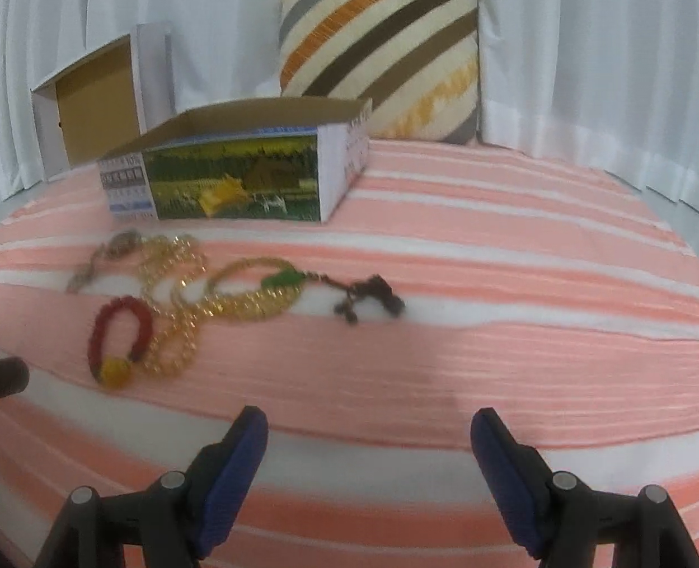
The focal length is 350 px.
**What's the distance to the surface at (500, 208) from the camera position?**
I'd estimate 33.7cm.

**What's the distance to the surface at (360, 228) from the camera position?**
I'd estimate 28.7cm.

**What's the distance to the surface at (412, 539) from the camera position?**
I'd estimate 9.5cm.

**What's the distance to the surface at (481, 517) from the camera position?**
I'd estimate 9.9cm.

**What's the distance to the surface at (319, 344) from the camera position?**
I'd estimate 17.7cm.

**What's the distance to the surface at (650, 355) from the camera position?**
I'd estimate 15.9cm.

